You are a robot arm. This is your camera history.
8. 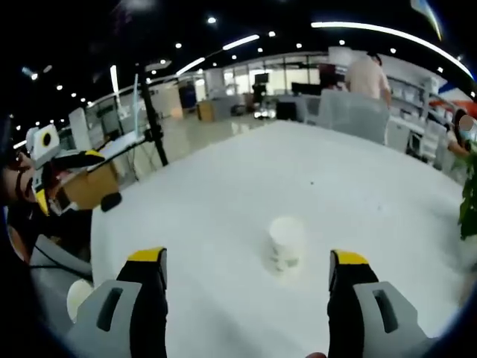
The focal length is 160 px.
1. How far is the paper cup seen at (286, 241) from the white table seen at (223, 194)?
Around 25 cm, point to point.
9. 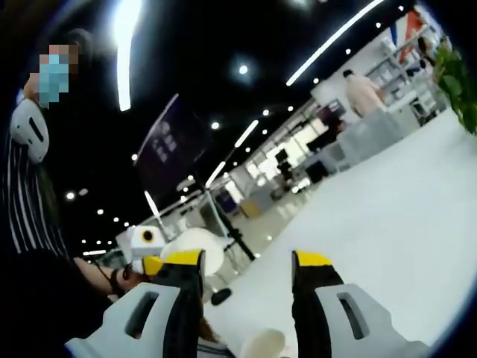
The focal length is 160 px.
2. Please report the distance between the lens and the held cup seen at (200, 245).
Roughly 14 cm from the viewpoint.
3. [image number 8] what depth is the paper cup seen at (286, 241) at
About 18 cm from the camera.
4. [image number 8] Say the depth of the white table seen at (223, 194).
40 cm or so.
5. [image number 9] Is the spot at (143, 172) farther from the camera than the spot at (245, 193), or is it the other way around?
That's the spot at (245, 193).
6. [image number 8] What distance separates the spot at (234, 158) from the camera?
Estimated at 58 cm.
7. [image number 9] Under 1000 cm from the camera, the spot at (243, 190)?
Yes.
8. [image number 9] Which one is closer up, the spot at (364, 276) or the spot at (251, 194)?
The nearer one is the spot at (364, 276).
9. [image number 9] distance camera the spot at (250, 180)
Its depth is about 549 cm.
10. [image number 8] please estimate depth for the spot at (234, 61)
The camera is 462 cm from the spot at (234, 61).
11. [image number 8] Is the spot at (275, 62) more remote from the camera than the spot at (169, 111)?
No.
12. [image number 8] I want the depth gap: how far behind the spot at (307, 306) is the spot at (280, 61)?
The spot at (280, 61) is 406 cm farther back.
